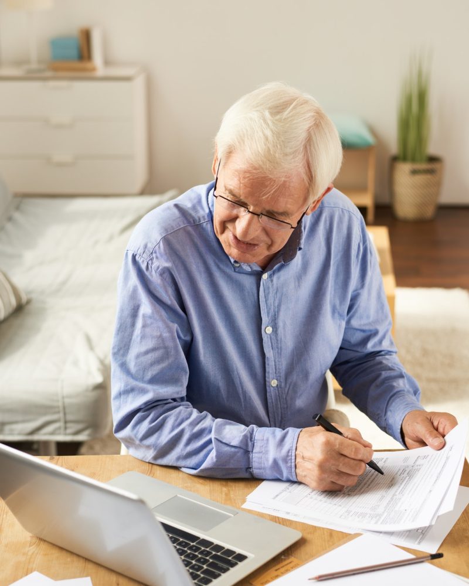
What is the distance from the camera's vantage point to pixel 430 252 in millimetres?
4305

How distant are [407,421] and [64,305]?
60.4 inches

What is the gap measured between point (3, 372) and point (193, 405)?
3.00 ft

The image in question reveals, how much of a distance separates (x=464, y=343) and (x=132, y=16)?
3.09 metres

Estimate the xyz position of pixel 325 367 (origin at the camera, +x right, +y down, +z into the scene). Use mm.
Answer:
(161, 131, 1348)

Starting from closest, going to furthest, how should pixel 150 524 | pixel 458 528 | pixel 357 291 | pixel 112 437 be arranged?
1. pixel 150 524
2. pixel 458 528
3. pixel 357 291
4. pixel 112 437

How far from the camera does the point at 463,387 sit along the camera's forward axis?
272cm

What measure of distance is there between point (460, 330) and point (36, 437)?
191 cm

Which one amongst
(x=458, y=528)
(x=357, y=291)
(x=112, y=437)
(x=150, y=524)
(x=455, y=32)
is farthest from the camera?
(x=455, y=32)

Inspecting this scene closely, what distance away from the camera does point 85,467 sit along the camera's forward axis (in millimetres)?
1081

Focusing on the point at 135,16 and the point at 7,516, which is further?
the point at 135,16

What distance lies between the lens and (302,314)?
1.30 metres

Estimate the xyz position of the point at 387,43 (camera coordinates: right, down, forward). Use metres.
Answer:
(0.97, -1.58, 4.85)

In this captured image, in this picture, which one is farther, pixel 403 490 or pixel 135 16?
pixel 135 16

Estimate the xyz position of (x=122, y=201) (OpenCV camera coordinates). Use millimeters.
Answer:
(-518, -423, 3527)

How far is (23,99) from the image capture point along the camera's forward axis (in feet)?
14.8

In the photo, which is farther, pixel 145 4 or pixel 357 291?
pixel 145 4

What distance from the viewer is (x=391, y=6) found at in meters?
4.78

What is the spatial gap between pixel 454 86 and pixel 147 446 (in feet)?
14.4

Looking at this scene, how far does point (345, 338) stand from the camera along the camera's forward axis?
1395mm

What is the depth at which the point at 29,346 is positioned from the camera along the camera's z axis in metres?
2.16

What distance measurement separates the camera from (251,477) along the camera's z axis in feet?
3.51

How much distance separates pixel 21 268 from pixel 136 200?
2.80 feet
